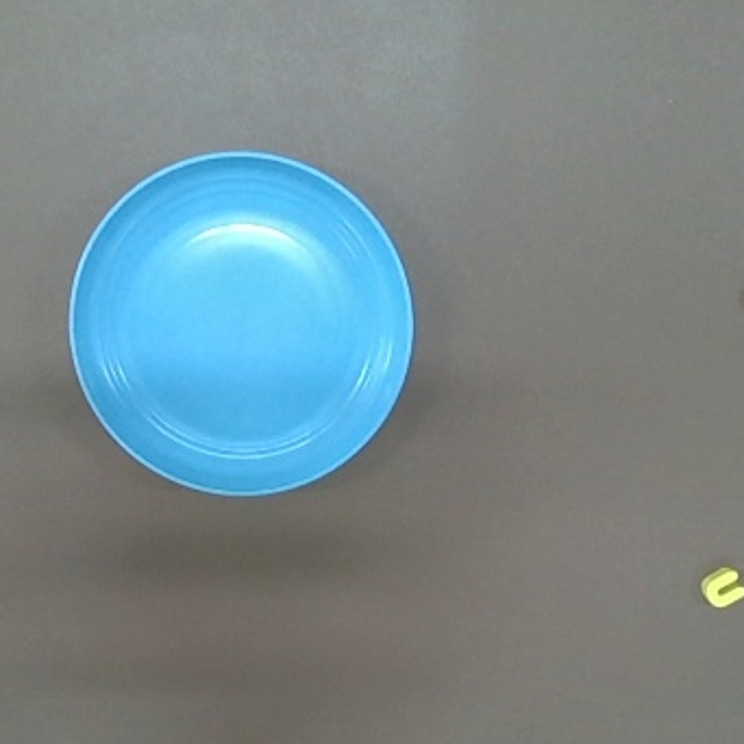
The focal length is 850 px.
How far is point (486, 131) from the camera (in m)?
0.47
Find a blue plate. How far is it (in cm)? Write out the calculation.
Position in the image: (244, 294)
Endpoints: (70, 324), (412, 324)
Size in the image = 412 - 70 = 342 px
Actual size ≈ 19.7 cm
Distance from the camera = focal length · actual size / size in the image = 850 · 19.7 / 342 = 49.0 cm
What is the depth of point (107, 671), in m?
0.58
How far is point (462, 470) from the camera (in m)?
0.54
